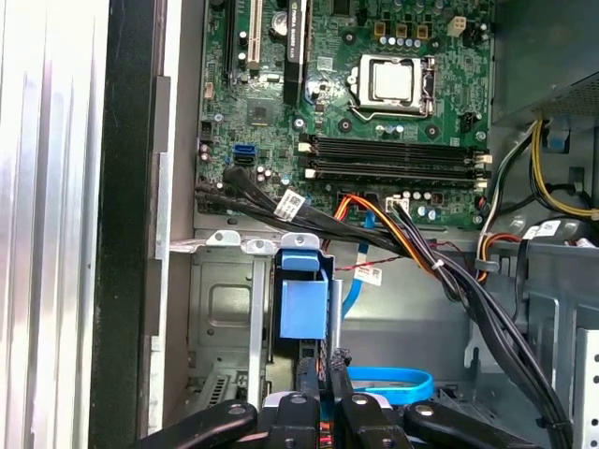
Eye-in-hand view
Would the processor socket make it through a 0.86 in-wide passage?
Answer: no
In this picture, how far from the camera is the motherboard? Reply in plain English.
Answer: In this image, the depth of the motherboard is roughly 12 in.
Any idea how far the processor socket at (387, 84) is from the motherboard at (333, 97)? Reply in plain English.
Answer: In the real scene, the processor socket at (387, 84) and the motherboard at (333, 97) are separated by 2 in, point to point.
